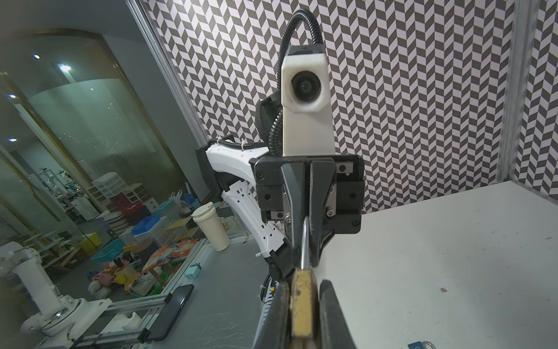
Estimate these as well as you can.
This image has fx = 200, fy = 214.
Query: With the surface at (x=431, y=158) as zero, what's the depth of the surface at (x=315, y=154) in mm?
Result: -534 mm
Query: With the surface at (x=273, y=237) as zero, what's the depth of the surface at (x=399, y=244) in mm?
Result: 76 mm
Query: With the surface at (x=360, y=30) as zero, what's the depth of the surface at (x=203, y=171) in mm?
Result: -105 mm
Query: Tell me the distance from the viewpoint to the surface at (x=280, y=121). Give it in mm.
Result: 184 mm
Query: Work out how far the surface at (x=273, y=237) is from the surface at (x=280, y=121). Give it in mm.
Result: 373 mm
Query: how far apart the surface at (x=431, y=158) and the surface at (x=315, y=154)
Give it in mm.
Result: 711 mm
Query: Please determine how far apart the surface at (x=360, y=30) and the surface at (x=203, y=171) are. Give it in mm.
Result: 587 mm
